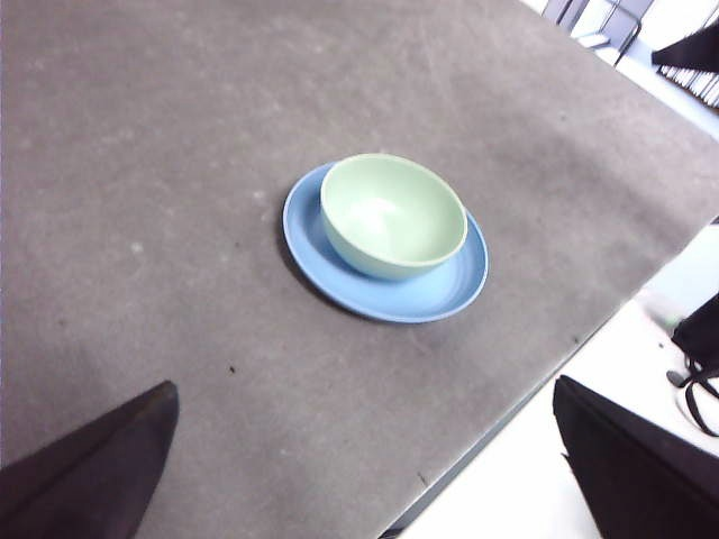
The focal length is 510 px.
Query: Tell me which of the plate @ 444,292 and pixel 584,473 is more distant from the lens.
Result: The plate @ 444,292.
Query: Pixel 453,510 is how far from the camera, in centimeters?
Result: 35.9 cm.
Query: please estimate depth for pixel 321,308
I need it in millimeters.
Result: 435 mm.
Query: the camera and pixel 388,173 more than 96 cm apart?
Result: No.
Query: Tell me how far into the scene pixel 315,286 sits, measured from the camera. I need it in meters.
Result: 0.447 m.
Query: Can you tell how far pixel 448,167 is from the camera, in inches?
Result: 24.2 in.
